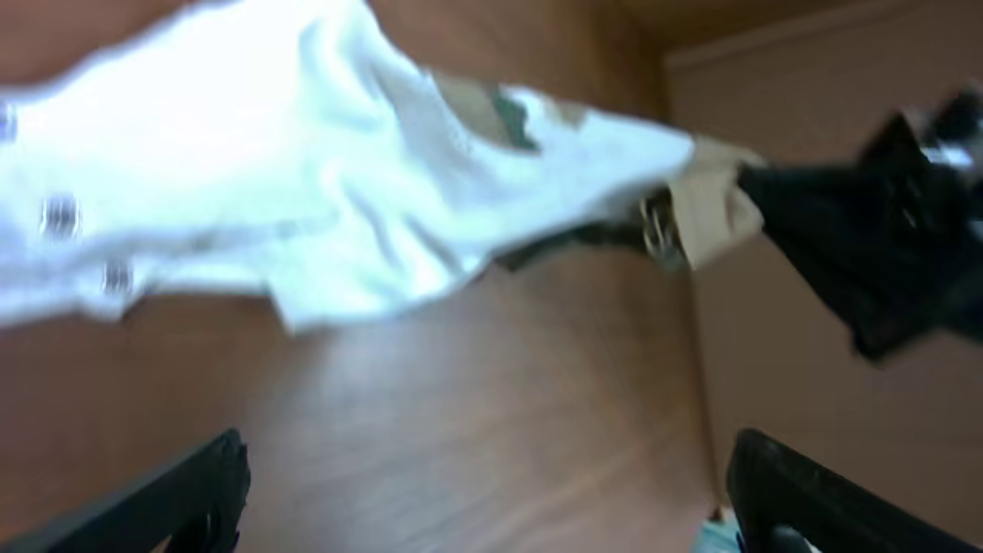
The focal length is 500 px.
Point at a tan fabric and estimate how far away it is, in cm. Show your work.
Position in the image: (718, 215)
Opposite edges: (672, 202), (754, 204)
Span in the image = sqrt((754 - 672)**2 + (204 - 202)**2) = 82 px
True span ~ 3.9 cm
Depth = focal length * true span / span in the image = 500 * 3.9 / 82 = 23.8 cm
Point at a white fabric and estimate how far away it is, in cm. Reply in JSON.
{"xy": [254, 145], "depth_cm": 20.6}
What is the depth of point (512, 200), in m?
0.24
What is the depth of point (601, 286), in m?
0.53
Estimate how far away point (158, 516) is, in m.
0.07
